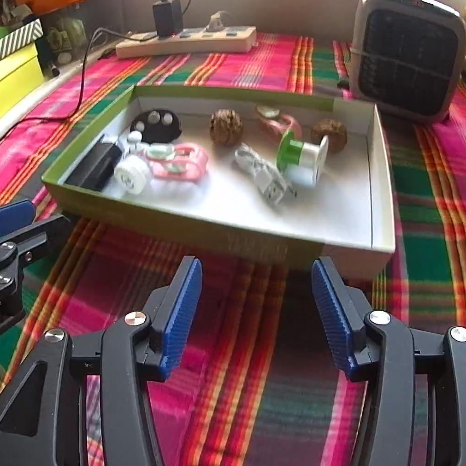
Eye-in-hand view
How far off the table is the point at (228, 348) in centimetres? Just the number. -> 0.0
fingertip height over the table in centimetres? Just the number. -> 3.1
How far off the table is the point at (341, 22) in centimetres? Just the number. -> 2.8
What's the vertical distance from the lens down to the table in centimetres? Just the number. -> 15.1
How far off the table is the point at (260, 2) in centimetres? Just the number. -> 5.6
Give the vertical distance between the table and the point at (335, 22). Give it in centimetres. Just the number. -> 2.7
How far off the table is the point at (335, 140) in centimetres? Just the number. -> 2.0
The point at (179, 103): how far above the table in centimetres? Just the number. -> 1.7
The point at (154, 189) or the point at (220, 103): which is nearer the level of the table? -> point at (154, 189)
